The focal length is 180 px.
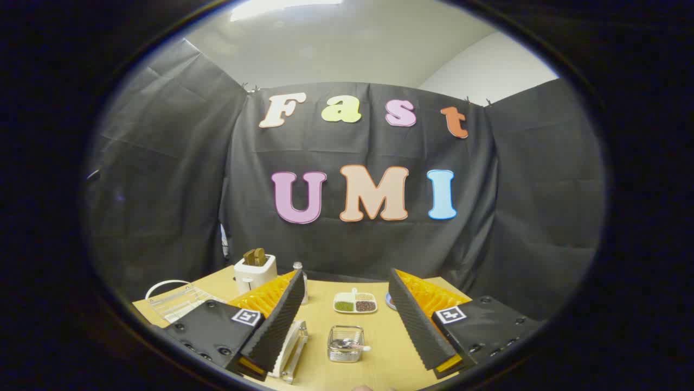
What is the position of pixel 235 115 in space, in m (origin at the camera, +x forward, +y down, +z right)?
(0.911, -0.712, -0.817)

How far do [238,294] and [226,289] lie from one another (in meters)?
0.078

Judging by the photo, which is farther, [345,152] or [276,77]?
[276,77]

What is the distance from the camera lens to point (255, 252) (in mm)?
575

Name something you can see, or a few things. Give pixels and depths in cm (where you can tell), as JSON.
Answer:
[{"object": "basket", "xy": [345, 343]}, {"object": "toaster", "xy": [255, 271], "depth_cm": 47.6}, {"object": "sectioned dish", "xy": [355, 303], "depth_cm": 54.3}]

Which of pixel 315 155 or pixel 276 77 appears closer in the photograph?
pixel 315 155

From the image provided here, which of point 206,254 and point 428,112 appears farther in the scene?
point 428,112

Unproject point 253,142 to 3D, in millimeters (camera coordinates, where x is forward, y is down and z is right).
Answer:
(935, -437, -605)

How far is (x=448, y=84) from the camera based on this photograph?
1.241 metres

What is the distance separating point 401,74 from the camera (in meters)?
1.644

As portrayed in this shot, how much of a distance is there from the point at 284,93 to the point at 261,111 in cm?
22.2

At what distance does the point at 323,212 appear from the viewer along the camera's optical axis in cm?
88.6

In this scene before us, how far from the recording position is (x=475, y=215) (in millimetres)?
807

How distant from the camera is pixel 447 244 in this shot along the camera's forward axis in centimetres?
79.8

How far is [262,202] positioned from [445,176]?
1.019 meters

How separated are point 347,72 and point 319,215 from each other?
79.43 inches

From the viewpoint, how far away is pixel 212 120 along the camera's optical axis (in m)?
0.722

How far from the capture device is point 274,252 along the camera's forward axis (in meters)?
0.891
